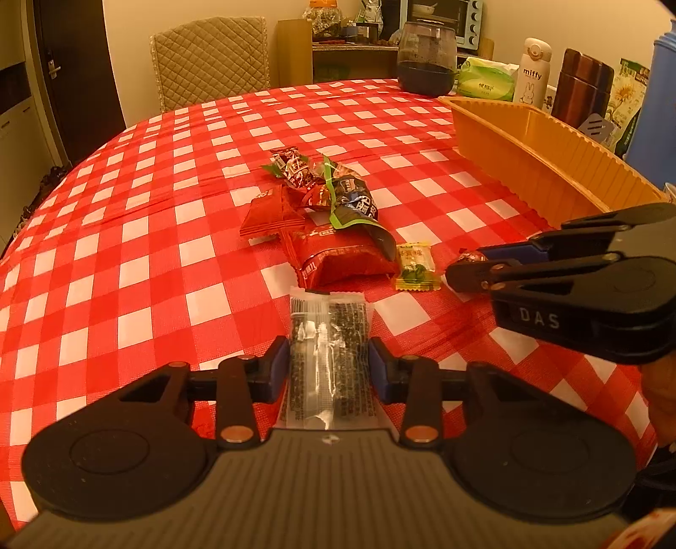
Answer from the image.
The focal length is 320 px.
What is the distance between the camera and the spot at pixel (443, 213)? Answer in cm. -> 26.4 centimeters
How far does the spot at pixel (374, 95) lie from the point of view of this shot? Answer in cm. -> 52.2 centimeters
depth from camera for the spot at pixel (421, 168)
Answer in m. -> 0.321 meters
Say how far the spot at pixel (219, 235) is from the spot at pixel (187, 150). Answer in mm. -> 207 millimeters
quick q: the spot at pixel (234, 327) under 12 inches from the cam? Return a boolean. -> True
